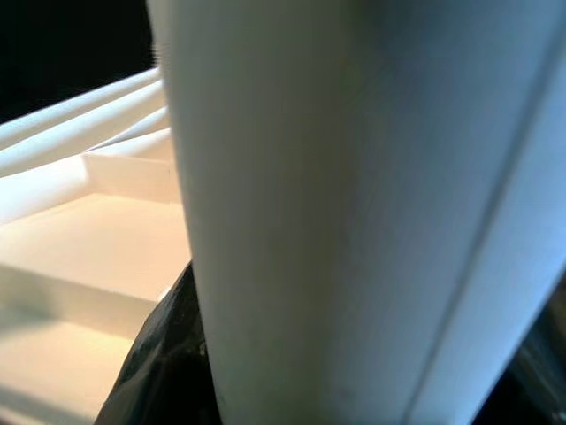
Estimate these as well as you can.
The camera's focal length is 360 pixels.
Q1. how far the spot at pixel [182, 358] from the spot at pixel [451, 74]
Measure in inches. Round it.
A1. roughly 2 inches

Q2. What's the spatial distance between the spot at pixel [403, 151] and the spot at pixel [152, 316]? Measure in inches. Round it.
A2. roughly 2 inches

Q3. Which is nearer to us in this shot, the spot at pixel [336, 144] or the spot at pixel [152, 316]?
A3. the spot at pixel [336, 144]

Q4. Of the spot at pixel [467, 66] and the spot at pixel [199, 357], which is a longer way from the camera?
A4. the spot at pixel [199, 357]

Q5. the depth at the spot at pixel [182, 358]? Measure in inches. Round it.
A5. roughly 2 inches

